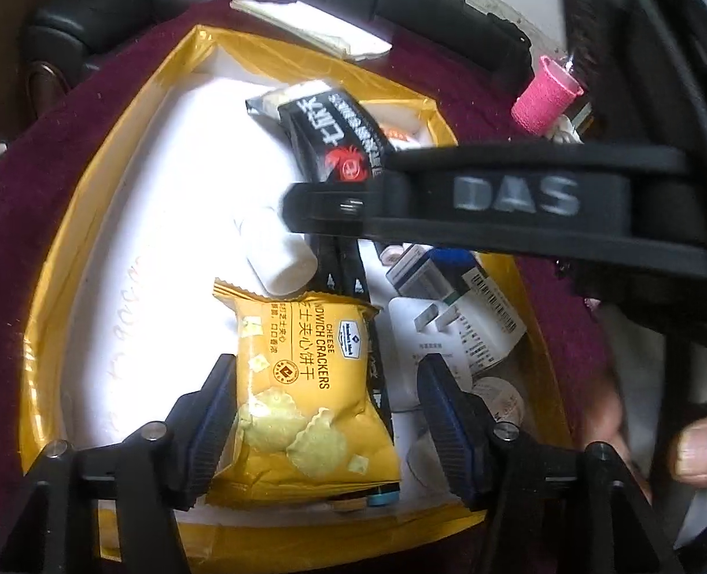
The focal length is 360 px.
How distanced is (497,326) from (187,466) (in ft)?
0.49

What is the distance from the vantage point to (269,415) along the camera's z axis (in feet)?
0.32

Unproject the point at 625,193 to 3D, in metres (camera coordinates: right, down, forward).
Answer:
(0.038, -0.012, 0.037)

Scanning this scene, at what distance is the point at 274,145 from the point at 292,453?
0.19m

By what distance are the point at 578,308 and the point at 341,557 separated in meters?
0.31

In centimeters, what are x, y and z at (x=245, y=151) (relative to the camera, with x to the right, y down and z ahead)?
(-6.6, -8.4, 20.2)

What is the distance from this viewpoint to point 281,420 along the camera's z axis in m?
0.10

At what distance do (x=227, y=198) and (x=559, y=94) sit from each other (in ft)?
1.90

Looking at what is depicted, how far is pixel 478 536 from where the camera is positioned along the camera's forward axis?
139mm

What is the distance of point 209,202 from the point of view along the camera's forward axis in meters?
0.17

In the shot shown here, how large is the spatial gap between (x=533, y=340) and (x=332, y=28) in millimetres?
470

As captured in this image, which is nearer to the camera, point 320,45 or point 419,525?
point 419,525

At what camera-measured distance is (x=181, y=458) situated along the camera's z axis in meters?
0.07

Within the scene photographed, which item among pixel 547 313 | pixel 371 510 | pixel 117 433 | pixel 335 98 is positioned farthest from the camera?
pixel 547 313

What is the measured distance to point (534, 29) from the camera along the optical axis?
126.2 cm

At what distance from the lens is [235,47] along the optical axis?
218 mm

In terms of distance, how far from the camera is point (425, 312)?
16.0 centimetres

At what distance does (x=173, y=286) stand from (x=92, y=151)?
3.89 inches

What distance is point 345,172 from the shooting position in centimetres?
18.1

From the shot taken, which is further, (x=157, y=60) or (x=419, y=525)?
(x=157, y=60)

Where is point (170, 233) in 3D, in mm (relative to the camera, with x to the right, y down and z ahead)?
(-86, -25, 151)

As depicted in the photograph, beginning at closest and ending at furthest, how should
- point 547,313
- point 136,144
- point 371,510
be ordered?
point 371,510 < point 136,144 < point 547,313

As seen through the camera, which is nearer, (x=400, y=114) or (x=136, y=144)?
(x=136, y=144)
